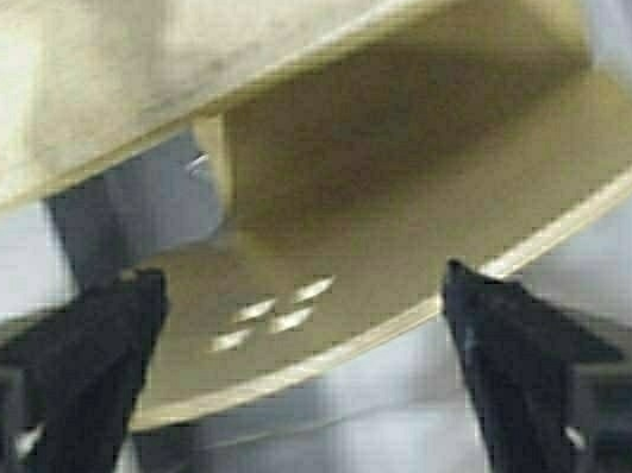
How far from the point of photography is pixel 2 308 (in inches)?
42.12

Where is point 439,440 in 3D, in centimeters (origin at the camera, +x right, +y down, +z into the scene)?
(18.7, 31.0, 115.9)

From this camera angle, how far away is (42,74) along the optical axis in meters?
0.429

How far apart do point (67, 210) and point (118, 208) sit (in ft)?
0.282

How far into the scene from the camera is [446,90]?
2.106ft

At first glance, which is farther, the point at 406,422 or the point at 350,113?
the point at 406,422

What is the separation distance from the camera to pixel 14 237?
44.17 inches

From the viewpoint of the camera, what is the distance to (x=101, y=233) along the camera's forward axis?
1.292 metres

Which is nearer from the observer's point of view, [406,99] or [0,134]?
[0,134]

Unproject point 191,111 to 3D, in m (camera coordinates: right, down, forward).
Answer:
(-0.065, -0.065, 0.401)

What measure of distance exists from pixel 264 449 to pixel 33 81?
945 mm

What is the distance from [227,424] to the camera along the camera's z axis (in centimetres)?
128.1

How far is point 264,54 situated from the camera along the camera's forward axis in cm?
38.0

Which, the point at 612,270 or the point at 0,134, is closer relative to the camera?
the point at 0,134

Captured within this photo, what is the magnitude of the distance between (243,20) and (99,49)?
0.087 meters

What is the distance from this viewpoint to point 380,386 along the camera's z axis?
1.179 metres

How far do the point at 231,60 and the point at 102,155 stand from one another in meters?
0.095
